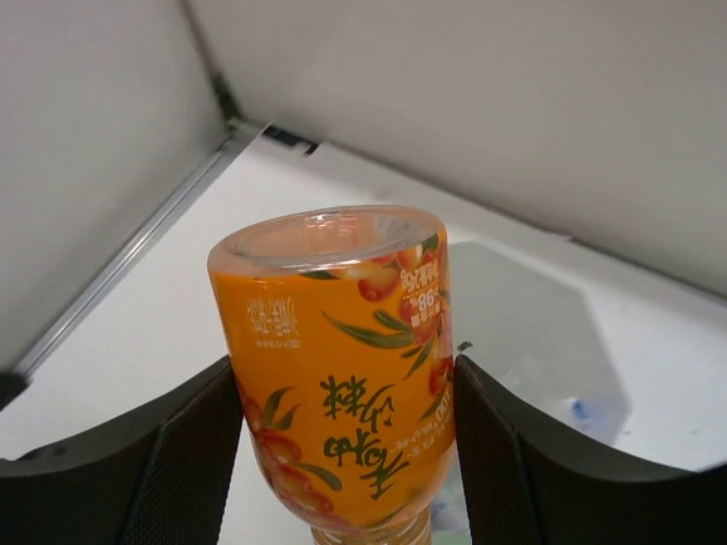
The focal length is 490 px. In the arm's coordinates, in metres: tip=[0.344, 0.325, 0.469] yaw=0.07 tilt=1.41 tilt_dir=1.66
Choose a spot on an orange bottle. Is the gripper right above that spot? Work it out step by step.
Orange bottle: pixel (333, 295)
Going straight down, the gripper lands at: (350, 363)
Error right in the image ≈ 0.004 m
Error up in the image ≈ -0.007 m, ignoring height (the point only appears above the landing spot because of the viewpoint)
Image right, in the arm's axes = (cos(yaw), sin(yaw)) = (cos(0.07), sin(0.07)) = (0.998, 0.070)
Image up, in the arm's axes = (-sin(yaw), cos(yaw)) = (-0.070, 0.998)
Move = error right · image right + error up · image up = 0.004 · (0.998, 0.070) + (-0.007) · (-0.070, 0.998) = (0.004, -0.007) m
New position = tip + move = (0.344, 0.325) + (0.004, -0.007) = (0.348, 0.318) m
Length of the move = √(0.004² + (-0.007)²) = 0.008 m
Lined up (within 0.02 m)? 0.008 < 0.02, so yes
